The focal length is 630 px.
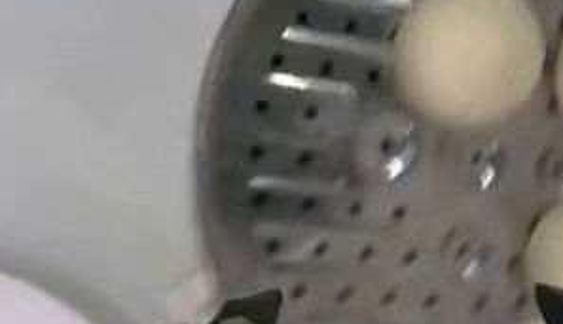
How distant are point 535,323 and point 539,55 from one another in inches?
6.22

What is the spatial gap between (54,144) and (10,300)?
0.349ft

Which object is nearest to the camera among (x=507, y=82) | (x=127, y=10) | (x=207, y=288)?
(x=507, y=82)

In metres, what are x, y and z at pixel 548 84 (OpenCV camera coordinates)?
(0.149, -0.043, 0.330)

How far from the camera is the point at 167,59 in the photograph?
0.45m

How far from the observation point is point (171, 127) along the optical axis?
45.6 centimetres

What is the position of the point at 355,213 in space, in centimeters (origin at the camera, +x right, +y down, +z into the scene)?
(3.9, 2.7, 32.5)

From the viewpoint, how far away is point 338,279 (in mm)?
329

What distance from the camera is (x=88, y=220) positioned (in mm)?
457

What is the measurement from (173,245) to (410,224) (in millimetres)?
198

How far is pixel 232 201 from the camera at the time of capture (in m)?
0.31

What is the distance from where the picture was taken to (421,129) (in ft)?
1.06

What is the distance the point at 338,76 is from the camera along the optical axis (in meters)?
0.32

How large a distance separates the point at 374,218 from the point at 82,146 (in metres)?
0.23

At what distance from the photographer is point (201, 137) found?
29.8 cm

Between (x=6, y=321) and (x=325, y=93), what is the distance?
280 millimetres

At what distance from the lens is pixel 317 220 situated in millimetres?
323

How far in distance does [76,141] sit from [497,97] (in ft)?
0.96

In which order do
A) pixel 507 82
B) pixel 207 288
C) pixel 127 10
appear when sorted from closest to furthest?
pixel 507 82
pixel 207 288
pixel 127 10

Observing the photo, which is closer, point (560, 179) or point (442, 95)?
point (442, 95)

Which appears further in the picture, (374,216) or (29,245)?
(29,245)

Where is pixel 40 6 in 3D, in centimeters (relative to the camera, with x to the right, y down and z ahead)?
(-15.7, -10.3, 44.2)
